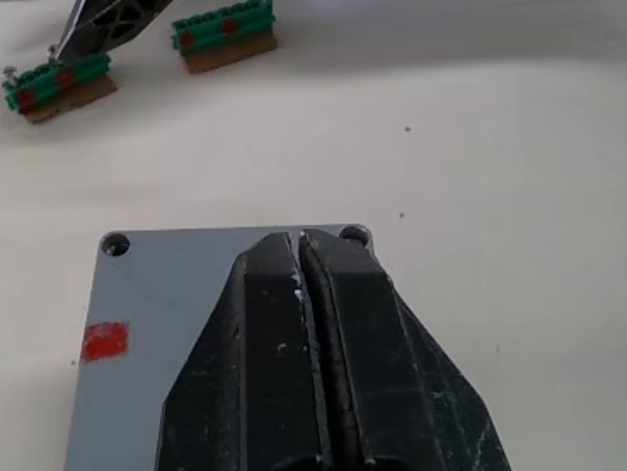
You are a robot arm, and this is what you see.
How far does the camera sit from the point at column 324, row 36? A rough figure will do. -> ~12 inches
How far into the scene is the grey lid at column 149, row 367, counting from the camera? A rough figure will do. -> ~6 inches
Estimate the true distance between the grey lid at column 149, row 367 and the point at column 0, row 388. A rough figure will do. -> ~4 inches
